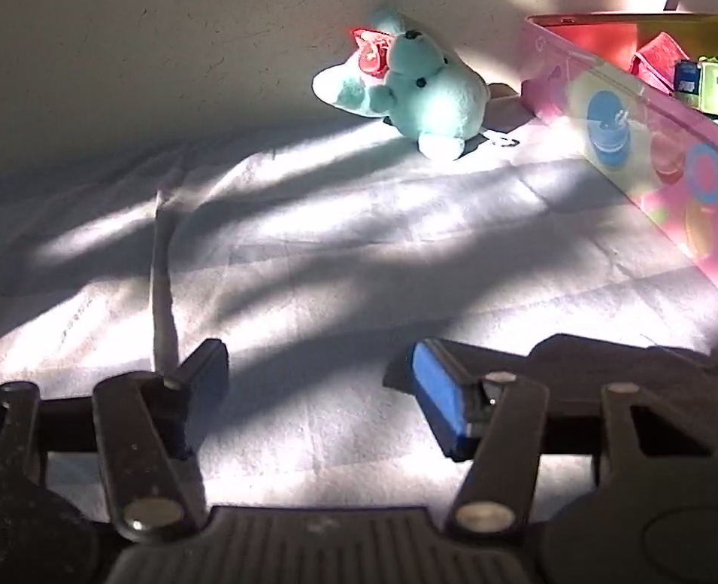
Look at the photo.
- Which of the spot at pixel (249, 160) and the spot at pixel (677, 441) is at the front, depth-wise? Use a full sentence.
- Measured from the camera, the closer of the spot at pixel (249, 160) and the spot at pixel (677, 441) is the spot at pixel (677, 441).
- The spot at pixel (42, 417) vs the spot at pixel (359, 272), which is nearer the lens? Use a full sentence.
- The nearer to the camera, of the spot at pixel (42, 417) and the spot at pixel (359, 272), is the spot at pixel (42, 417).
- More than 20 inches between the camera and the spot at pixel (420, 64)? True or false?
- false
- depth from camera for the spot at pixel (15, 68)
Use a full sentence.
- The spot at pixel (15, 68) lies at roughly 13.2 inches from the camera.
